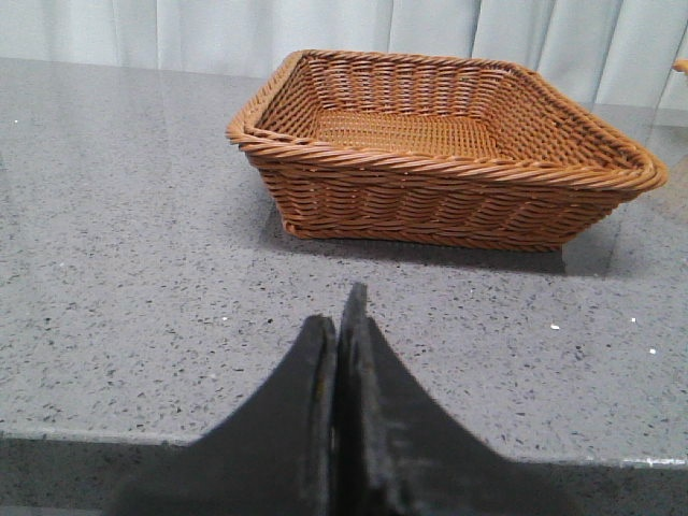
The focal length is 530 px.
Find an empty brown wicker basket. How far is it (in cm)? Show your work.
Location: (440, 162)
Endpoints: (229, 138), (663, 163)
Span in pixels = √((663 - 229)² + (163 - 138)²) = 435 px
Real span ≈ 23.5 cm
Depth = focal length · real span / span in pixels = 530 · 23.5 / 435 = 28.6 cm
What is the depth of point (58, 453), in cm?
18.1
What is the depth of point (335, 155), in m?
0.26
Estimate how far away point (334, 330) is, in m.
0.12
